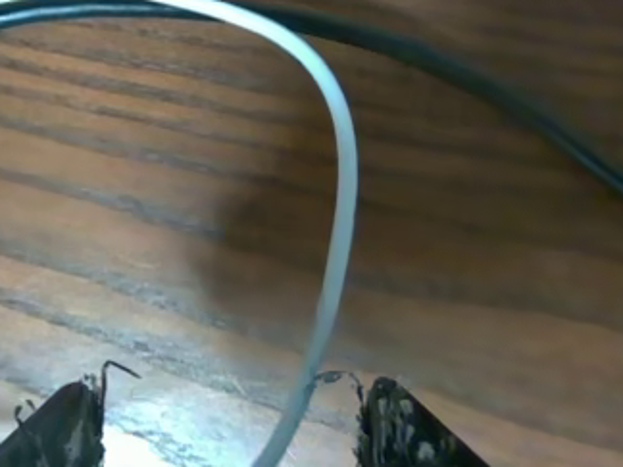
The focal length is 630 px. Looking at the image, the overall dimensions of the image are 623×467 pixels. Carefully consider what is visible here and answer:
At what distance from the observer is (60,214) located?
138 millimetres

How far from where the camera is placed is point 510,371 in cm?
14.3

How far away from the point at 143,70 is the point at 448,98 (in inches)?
2.69

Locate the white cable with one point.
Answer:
[343, 208]

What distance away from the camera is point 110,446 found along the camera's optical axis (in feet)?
0.460

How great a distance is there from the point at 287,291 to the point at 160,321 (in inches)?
1.17

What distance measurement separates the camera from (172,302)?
0.140 meters

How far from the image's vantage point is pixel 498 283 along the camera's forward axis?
14.2cm

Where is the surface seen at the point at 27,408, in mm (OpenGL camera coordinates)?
(-67, -41, -139)

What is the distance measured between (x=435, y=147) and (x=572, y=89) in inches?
1.21

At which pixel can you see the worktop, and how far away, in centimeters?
(572, 362), 14.3 centimeters

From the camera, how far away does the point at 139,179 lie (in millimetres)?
139

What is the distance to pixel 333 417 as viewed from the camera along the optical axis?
0.142 meters

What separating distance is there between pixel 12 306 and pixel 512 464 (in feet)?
0.386

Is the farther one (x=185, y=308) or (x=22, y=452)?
(x=185, y=308)

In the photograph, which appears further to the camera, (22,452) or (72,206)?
(72,206)

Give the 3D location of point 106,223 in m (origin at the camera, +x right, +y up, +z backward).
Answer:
(-0.047, 0.002, -0.139)

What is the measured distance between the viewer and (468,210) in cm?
14.1
